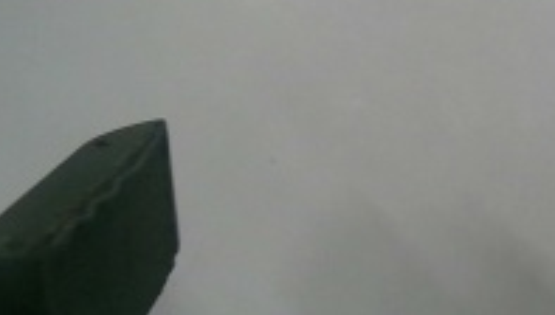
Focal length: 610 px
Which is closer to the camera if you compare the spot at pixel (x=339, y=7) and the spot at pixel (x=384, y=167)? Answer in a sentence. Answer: The spot at pixel (x=384, y=167) is nearer.
